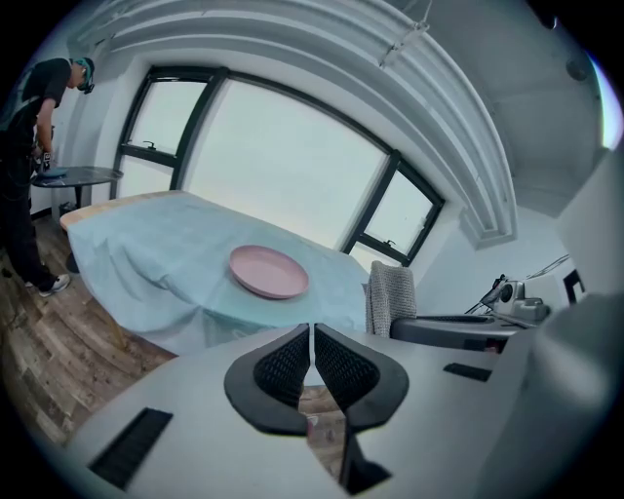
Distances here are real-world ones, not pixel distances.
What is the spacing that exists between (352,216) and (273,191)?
2.471 feet

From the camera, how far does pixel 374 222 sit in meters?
1.381

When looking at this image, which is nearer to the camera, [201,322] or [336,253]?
[201,322]

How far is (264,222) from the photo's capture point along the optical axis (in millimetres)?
915

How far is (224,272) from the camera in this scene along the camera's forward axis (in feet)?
1.152

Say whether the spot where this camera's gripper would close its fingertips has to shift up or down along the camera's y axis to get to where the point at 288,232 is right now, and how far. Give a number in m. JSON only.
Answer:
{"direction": "up", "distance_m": 0.171}

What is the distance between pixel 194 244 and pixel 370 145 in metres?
1.487

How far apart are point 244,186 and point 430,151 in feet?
5.189

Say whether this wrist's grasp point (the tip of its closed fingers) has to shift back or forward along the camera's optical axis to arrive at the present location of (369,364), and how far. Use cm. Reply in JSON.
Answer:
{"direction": "back", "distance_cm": 5.7}

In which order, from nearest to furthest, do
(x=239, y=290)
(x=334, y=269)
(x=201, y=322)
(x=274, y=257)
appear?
(x=201, y=322)
(x=239, y=290)
(x=274, y=257)
(x=334, y=269)

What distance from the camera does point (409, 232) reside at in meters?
1.503

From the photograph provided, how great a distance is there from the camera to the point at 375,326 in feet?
0.352

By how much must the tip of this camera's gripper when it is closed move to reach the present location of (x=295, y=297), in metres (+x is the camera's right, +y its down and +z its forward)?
(-0.052, 0.079, 0.289)

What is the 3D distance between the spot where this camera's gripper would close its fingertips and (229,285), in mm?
297

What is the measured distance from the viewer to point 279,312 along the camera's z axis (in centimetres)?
32.4

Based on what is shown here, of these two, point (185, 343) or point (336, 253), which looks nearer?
point (185, 343)

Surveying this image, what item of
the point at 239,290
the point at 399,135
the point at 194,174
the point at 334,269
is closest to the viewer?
the point at 239,290

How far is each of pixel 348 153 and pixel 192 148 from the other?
1.365 m

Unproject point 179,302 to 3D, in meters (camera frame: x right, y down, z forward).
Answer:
(-0.274, 0.109, 0.237)

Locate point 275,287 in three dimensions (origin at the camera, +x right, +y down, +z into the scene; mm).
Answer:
(-102, 104, 403)

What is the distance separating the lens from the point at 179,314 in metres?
0.241

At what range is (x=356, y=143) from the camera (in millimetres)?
1107

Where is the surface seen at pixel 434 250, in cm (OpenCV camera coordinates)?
(133.5, 0.7, 133.4)

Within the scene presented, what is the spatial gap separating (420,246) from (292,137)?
1.753m

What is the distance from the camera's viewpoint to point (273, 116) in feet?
3.087

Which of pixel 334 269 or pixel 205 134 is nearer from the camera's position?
pixel 334 269

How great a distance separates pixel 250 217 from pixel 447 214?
1960 mm
